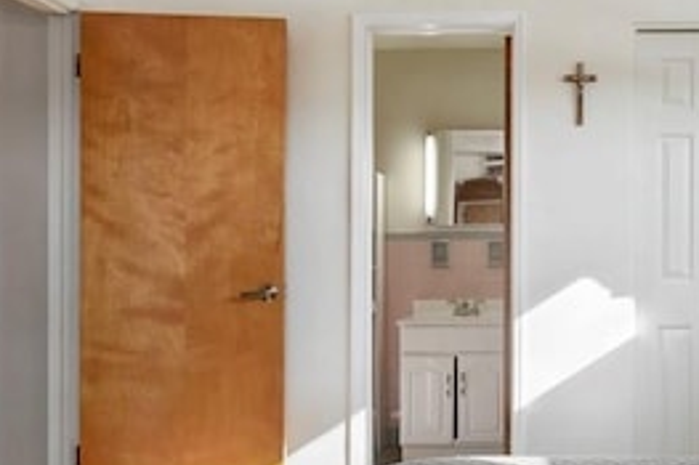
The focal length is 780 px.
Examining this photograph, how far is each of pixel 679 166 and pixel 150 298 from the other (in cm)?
222

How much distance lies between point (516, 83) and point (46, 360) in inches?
91.3

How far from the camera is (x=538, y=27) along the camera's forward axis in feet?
10.5

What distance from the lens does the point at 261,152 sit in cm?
334

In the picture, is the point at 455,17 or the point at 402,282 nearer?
the point at 455,17

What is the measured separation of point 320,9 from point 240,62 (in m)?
0.41

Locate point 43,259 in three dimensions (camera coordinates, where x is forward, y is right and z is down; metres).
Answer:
(3.75, -1.25, 0.12)

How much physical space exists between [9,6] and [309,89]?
1347mm

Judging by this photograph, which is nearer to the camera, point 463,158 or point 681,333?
point 681,333

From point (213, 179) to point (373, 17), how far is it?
936 mm

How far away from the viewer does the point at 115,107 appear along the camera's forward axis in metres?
3.42

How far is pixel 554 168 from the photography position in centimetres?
315

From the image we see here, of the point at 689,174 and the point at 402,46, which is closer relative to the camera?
the point at 689,174

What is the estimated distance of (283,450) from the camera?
11.0 ft

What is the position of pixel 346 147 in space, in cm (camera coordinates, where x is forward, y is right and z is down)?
(338, 1, -36)

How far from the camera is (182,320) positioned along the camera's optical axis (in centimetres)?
337

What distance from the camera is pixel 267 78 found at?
3347 mm

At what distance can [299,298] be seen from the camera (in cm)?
342

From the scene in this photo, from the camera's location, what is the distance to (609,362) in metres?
3.07

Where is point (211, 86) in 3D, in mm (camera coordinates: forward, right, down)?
(3368, -513, -582)

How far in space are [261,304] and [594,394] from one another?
1.41m
